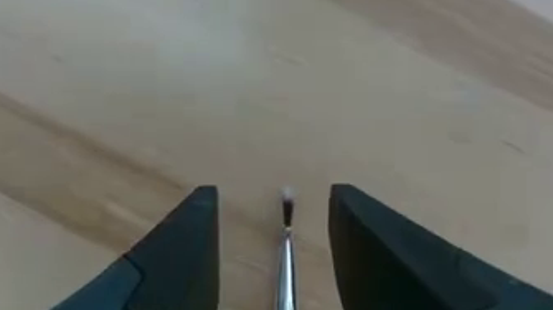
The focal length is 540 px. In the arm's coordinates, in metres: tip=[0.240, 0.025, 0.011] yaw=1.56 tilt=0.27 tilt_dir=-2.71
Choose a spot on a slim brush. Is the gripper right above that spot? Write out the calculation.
Slim brush: at (284, 282)
Spot straight below the gripper: (287, 183)
Error right in the image ≈ -0.001 m
Error up in the image ≈ -0.025 m
Image right, in the arm's axes = (cos(yaw), sin(yaw)) = (cos(1.56), sin(1.56)) = (0.011, 1.000)
Image up, in the arm's axes = (-sin(yaw), cos(yaw)) = (-1.000, 0.011)
Move = error right · image right + error up · image up = -0.001 · (0.011, 1.000) + (-0.025) · (-1.000, 0.011) = (0.025, -0.001) m
Target = tip + move = (0.240, 0.025) + (0.025, -0.001) = (0.265, 0.024) m
Length of the move = √(0.025² + (-0.001)²) = 0.025 m
Lined up (within 0.02 m)? 0.025 ≥ 0.02, so no
